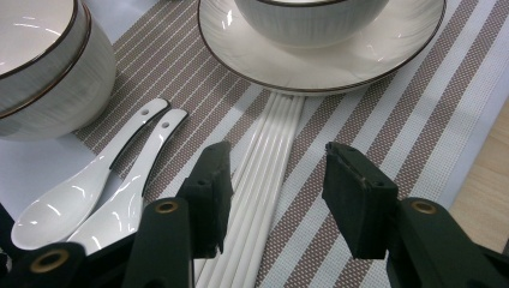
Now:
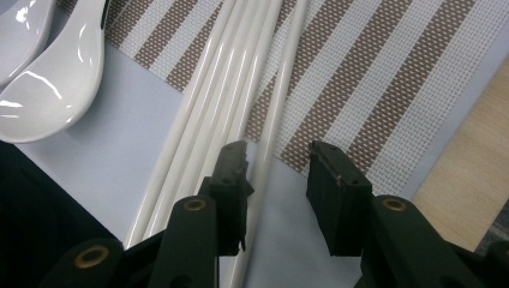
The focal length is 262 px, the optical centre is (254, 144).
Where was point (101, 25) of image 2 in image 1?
[142, 194]
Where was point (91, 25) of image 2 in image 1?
[137, 196]
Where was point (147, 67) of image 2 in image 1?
hidden
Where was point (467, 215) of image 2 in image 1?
out of view
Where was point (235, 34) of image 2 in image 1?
[238, 205]
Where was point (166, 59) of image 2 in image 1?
hidden
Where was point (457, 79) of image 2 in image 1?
hidden
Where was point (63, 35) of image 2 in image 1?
[113, 198]
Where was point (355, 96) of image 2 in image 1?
[326, 262]
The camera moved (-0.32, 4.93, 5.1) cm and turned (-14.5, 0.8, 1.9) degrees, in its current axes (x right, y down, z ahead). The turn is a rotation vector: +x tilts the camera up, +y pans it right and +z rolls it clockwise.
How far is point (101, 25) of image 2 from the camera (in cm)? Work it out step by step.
Same point in image 1: (142, 194)
Lens distortion: small
Without the rotation = (142, 194) rotated by (14.5, -0.8, -1.9) degrees = (140, 131)
Disparity in y = 131 - 25 = 106 px
Pixels from centre = 131 - 144 = -13 px
Depth = (focal length * move down - pixels from centre * move ahead) / disparity = (262 * 4.93 - (-13) * 5.1) / 106 = (1291.66 - (-66.3)) / 106 = 1357.96 / 106 = 12.8 cm
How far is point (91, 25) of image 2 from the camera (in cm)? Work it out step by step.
Same point in image 1: (137, 196)
Lens distortion: small
Without the rotation = (137, 196) rotated by (14.5, -0.8, -1.9) degrees = (136, 133)
Disparity in y = 133 - 25 = 108 px
Pixels from centre = 133 - 144 = -11 px
Depth = (focal length * move down - pixels from centre * move ahead) / disparity = (262 * 4.93 - (-11) * 5.1) / 108 = (1291.66 - (-56.1)) / 108 = 1347.76 / 108 = 12.5 cm
